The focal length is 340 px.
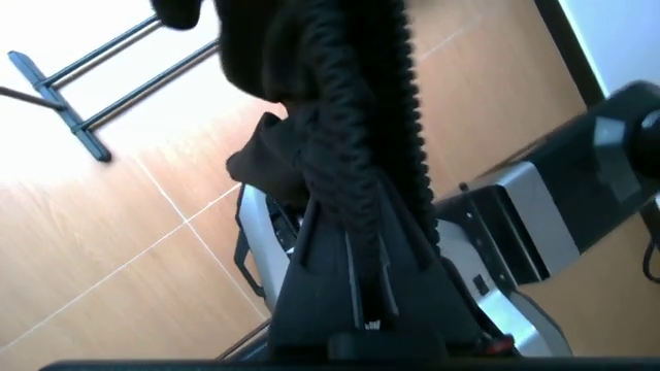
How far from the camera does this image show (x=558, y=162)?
1.341 ft

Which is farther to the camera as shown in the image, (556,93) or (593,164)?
(556,93)

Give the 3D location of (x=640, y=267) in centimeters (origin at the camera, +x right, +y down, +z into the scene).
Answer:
(151.2, 40.5, 159.5)

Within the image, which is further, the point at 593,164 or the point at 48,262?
the point at 48,262

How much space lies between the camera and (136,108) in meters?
1.119

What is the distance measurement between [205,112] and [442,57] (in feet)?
3.070

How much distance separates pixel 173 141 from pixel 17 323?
77.5 cm

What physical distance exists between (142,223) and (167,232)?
86 mm

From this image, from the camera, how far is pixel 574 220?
41.7 centimetres

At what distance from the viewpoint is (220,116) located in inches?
46.33

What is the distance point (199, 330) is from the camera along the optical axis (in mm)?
1208

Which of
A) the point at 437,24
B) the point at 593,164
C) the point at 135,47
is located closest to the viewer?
the point at 593,164

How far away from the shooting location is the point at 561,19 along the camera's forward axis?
4.483 feet

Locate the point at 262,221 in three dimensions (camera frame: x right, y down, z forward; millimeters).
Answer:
(-183, 107, 969)

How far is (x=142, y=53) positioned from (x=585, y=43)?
66.23 inches

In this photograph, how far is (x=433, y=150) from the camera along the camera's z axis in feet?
4.393

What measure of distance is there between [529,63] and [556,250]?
4.285ft

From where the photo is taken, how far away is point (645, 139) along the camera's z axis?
0.404 metres

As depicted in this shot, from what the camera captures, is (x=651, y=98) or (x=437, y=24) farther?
(x=437, y=24)

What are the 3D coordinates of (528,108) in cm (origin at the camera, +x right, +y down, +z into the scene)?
(86.6, -32.1, 142.9)

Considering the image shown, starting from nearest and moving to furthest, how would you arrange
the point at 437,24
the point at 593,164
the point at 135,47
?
the point at 593,164, the point at 135,47, the point at 437,24

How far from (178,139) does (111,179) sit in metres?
0.255

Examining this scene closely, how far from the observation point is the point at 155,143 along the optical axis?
1139 millimetres
